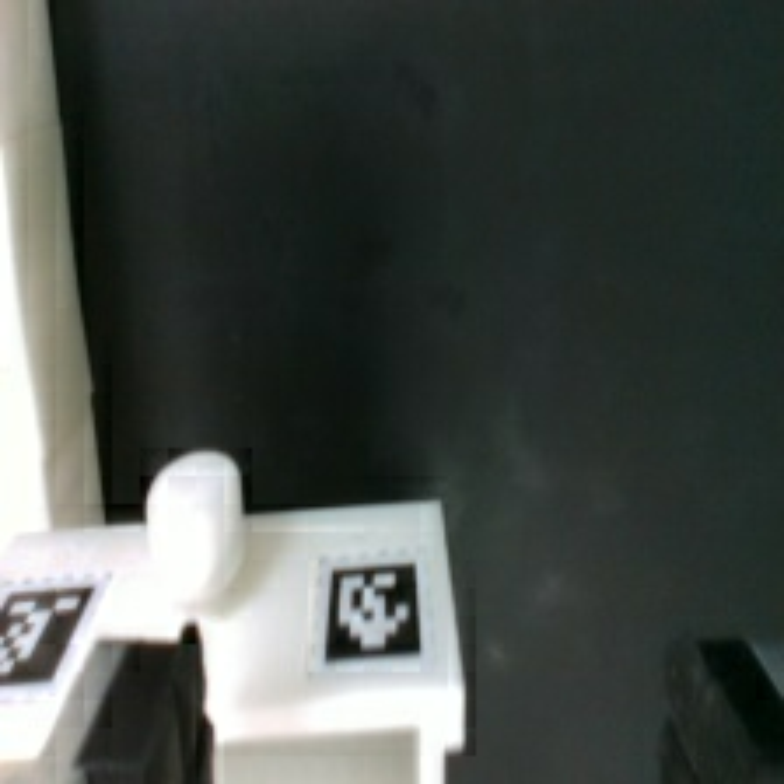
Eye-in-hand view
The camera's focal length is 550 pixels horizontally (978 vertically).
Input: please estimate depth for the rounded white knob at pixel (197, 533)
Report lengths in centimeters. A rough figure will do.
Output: 12 centimeters
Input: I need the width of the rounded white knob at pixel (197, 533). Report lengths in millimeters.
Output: 20 millimeters
